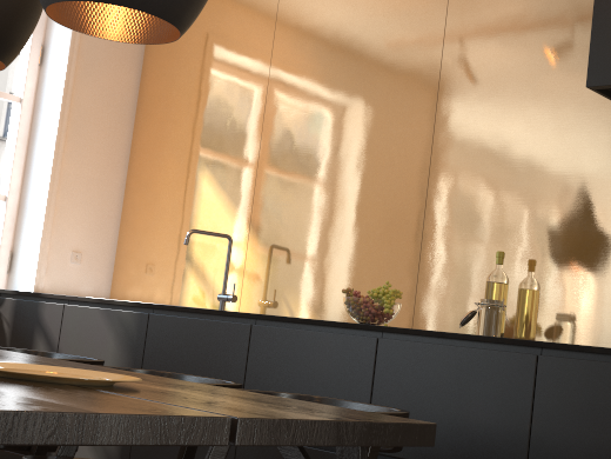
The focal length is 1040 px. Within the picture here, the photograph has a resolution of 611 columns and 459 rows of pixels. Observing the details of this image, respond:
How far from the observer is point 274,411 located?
1.92 metres

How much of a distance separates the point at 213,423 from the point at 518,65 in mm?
2825

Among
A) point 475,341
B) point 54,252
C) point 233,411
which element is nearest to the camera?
point 233,411

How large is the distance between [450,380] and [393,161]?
147 cm

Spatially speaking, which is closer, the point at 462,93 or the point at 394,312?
the point at 394,312

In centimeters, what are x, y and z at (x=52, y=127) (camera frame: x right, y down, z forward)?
(-132, -53, 557)

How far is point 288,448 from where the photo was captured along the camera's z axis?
2.22m

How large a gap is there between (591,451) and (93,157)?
141 inches

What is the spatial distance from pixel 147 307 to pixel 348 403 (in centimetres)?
187

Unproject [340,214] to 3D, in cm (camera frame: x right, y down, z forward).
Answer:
(16, -7, 468)

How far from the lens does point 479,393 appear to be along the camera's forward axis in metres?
3.17

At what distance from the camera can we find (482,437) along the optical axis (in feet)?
10.3

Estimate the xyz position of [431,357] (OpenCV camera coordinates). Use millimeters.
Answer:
(407, 411, 3321)

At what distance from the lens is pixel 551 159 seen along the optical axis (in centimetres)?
394

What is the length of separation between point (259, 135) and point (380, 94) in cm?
78

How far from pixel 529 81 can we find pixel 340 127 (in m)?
1.01

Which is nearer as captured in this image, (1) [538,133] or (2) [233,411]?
(2) [233,411]

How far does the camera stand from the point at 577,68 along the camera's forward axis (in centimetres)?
392

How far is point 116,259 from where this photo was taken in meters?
5.80

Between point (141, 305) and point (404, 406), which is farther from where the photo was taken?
point (141, 305)

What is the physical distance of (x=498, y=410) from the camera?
311 cm

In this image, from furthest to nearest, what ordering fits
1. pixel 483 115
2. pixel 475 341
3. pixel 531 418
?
1. pixel 483 115
2. pixel 475 341
3. pixel 531 418

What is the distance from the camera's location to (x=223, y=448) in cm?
266
